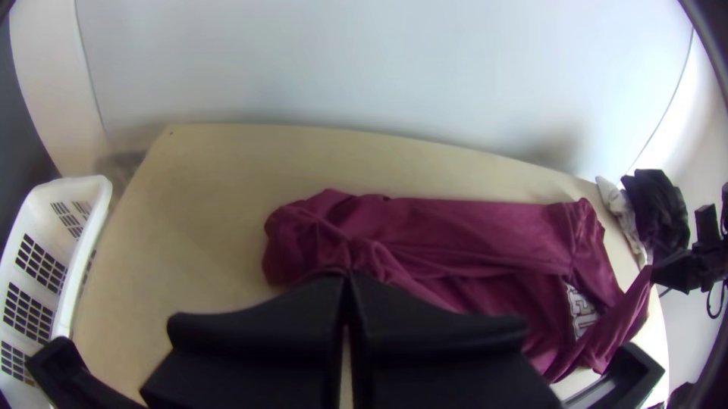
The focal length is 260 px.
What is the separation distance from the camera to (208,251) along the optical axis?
261 mm

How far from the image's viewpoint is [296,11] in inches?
13.58

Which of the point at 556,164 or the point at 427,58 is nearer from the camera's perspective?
the point at 427,58

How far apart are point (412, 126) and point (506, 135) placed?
0.257m

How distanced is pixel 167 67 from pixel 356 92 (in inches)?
16.18

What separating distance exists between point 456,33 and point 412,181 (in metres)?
0.300

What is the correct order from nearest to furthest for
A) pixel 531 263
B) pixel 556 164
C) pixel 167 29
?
1. pixel 531 263
2. pixel 167 29
3. pixel 556 164

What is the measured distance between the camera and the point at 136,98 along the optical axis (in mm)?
438

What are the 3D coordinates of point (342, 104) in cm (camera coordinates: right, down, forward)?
(-0.6, -21.3, 49.8)

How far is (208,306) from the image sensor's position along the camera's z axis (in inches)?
8.84

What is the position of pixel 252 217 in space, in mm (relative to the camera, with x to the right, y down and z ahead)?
(-110, 9, 297)

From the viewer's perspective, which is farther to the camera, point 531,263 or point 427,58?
point 427,58

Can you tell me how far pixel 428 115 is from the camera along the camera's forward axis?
51.7 centimetres

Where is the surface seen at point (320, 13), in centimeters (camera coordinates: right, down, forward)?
(-4.2, -33.2, 34.9)

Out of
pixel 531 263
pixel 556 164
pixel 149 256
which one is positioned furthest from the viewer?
pixel 556 164

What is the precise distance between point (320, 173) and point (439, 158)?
201mm

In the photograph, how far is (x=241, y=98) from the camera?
476 mm

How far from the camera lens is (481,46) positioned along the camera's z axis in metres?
0.381

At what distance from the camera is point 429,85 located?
46.0cm

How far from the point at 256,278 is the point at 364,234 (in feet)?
0.401

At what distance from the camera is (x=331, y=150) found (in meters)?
0.387

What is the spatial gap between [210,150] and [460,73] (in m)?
0.479
